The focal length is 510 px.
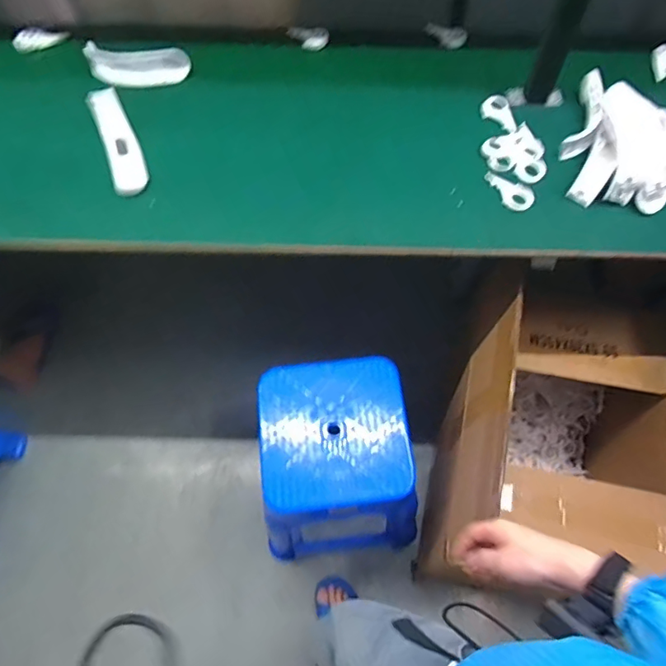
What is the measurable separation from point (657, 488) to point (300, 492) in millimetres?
1035

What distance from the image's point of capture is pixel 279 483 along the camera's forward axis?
0.978m

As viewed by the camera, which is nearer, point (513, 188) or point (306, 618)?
point (513, 188)

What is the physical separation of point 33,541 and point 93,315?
64.7 cm

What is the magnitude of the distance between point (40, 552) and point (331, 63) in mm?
1453

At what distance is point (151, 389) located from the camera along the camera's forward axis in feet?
5.338

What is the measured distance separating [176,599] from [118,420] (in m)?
0.592

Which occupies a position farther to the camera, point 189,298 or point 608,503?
point 189,298

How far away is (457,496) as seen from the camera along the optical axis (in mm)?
957

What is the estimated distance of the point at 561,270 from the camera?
1350mm

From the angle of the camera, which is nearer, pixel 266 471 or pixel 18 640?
pixel 266 471

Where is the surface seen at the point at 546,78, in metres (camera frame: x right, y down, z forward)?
(0.411, -0.490, 0.987)

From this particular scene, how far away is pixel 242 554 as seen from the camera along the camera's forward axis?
1.332 metres

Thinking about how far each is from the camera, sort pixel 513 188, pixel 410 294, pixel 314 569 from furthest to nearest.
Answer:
pixel 410 294 → pixel 314 569 → pixel 513 188

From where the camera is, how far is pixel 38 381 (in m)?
1.496

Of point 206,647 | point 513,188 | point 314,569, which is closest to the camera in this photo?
point 513,188

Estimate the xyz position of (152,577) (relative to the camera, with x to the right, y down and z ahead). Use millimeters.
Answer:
(-474, 645, 1340)

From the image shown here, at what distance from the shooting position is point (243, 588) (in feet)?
4.225

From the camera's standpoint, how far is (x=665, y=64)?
3.581ft

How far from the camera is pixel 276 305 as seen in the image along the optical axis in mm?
1617

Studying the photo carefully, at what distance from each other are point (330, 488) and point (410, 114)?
0.750 metres

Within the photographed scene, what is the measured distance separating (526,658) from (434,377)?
1286 mm

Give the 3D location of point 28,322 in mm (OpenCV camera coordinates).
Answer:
(-861, -28, 1466)
